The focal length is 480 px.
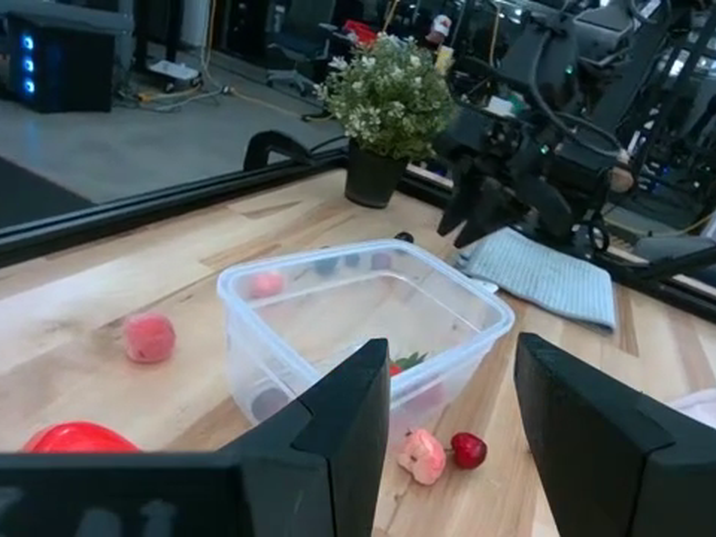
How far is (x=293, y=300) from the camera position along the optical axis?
1.050 ft

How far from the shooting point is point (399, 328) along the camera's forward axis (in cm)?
39.6

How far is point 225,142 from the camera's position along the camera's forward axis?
11.365ft

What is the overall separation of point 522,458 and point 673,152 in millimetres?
3434

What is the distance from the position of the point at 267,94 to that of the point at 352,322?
5.011 m

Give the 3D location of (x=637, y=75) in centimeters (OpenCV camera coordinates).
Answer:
(35.5, -24.6, 57.8)

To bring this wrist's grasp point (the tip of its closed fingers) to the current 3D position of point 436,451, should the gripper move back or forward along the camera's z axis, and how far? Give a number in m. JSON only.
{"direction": "forward", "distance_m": 0.175}

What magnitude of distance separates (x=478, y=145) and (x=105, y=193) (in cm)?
228.2

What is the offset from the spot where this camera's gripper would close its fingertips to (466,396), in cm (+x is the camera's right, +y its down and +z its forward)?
(6.3, 7.9, 26.0)

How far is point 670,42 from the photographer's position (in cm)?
57.4

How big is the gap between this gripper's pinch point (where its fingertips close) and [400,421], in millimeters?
185

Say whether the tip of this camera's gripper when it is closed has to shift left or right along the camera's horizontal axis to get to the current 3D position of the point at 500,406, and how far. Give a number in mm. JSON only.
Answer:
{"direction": "right", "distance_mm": 90}

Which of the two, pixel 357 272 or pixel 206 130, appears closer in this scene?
pixel 357 272

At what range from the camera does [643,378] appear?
45.8 centimetres

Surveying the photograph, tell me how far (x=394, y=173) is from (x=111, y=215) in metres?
0.346

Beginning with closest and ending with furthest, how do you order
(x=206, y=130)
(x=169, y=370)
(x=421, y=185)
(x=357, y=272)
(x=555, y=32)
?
(x=169, y=370) < (x=357, y=272) < (x=555, y=32) < (x=421, y=185) < (x=206, y=130)

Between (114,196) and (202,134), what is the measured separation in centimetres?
125.5

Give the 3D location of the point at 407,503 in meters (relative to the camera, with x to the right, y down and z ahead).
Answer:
(0.029, 0.134, 0.270)

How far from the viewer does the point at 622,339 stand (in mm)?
523

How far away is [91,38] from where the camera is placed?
3043mm

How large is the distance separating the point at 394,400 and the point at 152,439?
0.448ft

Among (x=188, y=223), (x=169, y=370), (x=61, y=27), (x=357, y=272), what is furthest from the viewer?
(x=61, y=27)

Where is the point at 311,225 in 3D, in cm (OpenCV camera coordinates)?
(-5.3, -4.9, 56.8)

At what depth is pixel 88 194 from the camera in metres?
2.299

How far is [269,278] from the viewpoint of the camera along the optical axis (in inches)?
11.55

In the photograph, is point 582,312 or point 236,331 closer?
point 236,331

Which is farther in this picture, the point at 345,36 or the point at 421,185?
the point at 345,36
